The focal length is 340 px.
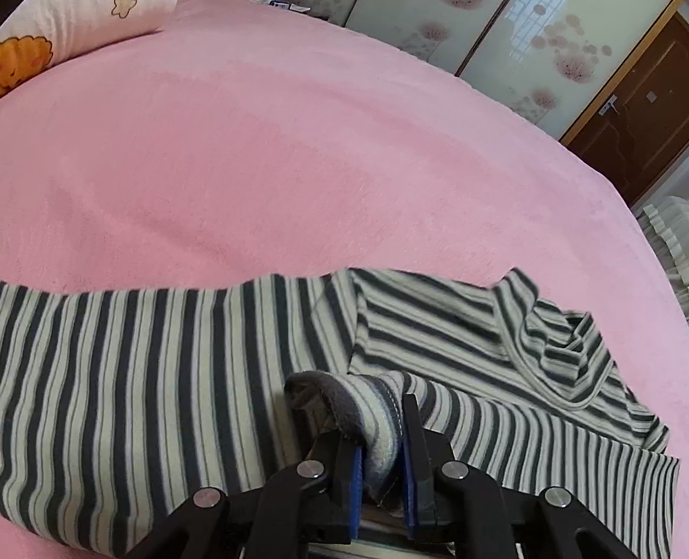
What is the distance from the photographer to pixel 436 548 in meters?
0.118

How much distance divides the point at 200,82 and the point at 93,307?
1.115ft

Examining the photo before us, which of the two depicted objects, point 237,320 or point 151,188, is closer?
point 237,320

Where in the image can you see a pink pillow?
(78, 11)

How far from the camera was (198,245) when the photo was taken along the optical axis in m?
0.197

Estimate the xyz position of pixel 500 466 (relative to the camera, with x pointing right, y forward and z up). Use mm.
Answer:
(88, 154, -106)

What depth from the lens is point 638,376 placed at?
277 mm

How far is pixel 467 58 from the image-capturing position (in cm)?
138.1

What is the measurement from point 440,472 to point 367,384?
0.135 ft

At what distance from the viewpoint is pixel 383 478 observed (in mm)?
84

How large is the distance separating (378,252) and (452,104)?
0.595 meters

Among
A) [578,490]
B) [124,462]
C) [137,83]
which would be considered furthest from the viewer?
[137,83]

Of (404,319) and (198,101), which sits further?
(198,101)

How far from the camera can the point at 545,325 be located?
245 mm

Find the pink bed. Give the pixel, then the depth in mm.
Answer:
(241, 142), 281 mm

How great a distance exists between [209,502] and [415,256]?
0.226 metres

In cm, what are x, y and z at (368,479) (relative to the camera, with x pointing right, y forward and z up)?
(0.6, 8.5, -5.8)

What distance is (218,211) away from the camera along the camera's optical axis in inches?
8.65

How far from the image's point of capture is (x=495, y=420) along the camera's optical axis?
0.565 ft
